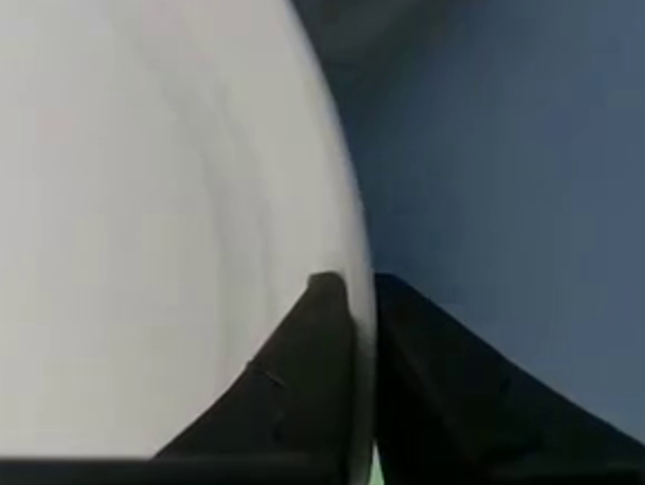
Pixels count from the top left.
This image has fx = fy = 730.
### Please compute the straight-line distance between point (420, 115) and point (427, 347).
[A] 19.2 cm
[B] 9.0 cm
[A] 19.2 cm

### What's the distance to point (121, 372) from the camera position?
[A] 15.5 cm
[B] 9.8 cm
[A] 15.5 cm

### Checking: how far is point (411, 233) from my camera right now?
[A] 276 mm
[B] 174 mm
[A] 276 mm

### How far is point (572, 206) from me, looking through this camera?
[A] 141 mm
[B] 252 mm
[B] 252 mm

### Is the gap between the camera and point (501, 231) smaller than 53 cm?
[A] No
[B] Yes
[B] Yes

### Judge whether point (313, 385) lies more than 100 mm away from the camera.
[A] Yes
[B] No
[B] No

